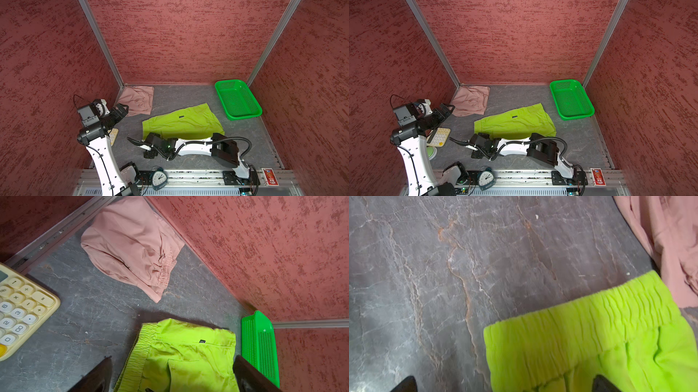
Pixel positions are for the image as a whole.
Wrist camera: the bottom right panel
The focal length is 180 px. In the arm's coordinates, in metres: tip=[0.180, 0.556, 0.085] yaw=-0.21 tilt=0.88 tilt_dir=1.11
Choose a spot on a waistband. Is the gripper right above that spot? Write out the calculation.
Waistband: at (582, 328)
Going straight down, the gripper lands at: (476, 377)
Offset right in the picture: about 0.079 m
Offset up in the picture: about 0.035 m
Picture right, in the arm's axes = (cos(yaw), sin(yaw)) = (cos(-0.21), sin(-0.21)) = (0.978, -0.208)
Picture up, in the arm's axes = (-sin(yaw), cos(yaw)) = (0.208, 0.978)
Move = offset right * picture right + offset up * picture up = 0.079 * (0.978, -0.208) + 0.035 * (0.208, 0.978) = (0.085, 0.018) m
Goal = tip + move = (0.180, 0.556) + (0.085, 0.018) = (0.265, 0.574) m
Distance to move = sqrt(0.085^2 + 0.018^2) = 0.087 m
Lined up (within 0.02 m)? 0.087 >= 0.02, so no
